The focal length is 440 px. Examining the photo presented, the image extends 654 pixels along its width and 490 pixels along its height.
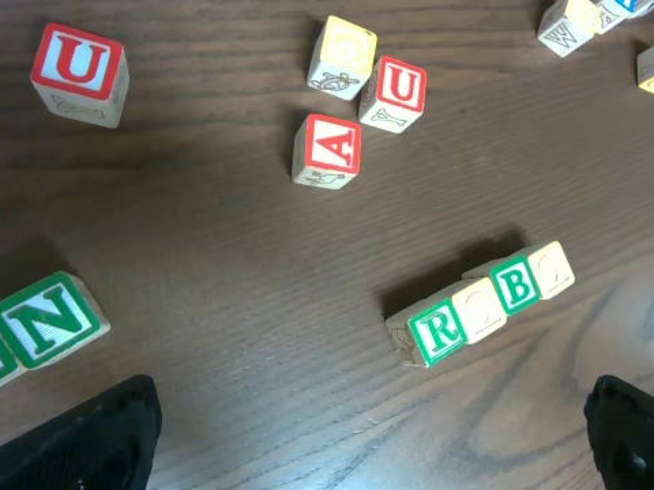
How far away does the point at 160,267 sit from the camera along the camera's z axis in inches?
9.04

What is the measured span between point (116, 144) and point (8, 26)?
7.3 centimetres

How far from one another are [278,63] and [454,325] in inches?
7.26

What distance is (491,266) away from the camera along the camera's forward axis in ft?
0.870

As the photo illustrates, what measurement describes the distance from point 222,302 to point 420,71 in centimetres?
17.4

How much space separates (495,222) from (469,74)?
0.110 metres

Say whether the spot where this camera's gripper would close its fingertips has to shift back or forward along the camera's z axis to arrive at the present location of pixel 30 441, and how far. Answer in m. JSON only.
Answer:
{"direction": "back", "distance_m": 0.025}

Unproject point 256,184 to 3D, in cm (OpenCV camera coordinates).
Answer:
(-3.8, -3.4, 25.1)

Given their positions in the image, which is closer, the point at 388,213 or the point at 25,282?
the point at 25,282

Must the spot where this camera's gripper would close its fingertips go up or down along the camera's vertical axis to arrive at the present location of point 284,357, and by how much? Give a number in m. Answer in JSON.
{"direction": "down", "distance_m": 0.026}

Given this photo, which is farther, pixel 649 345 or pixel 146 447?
pixel 649 345

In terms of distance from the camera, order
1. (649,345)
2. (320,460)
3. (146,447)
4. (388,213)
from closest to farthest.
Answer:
(146,447) → (320,460) → (388,213) → (649,345)

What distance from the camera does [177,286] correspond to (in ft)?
0.756

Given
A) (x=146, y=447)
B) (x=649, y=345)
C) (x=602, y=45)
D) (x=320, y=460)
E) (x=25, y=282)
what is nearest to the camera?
(x=146, y=447)

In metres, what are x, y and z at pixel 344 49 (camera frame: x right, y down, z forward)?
(0.010, -0.109, 0.246)

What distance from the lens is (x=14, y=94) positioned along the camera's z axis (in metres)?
0.224

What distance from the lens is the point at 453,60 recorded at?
12.09 inches

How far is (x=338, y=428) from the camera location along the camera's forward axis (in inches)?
9.52

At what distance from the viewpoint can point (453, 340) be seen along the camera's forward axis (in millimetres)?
237

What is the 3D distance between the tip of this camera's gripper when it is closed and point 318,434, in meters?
0.159

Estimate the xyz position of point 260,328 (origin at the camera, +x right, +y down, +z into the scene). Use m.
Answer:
(-0.034, 0.044, 0.239)

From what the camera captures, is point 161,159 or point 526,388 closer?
point 161,159

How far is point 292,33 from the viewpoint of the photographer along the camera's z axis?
0.896 ft

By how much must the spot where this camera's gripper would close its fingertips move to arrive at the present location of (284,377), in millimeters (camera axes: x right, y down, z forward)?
(-31, 37, 143)

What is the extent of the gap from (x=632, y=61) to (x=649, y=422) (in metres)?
0.422

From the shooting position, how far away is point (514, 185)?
306 mm

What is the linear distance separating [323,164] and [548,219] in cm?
18.4
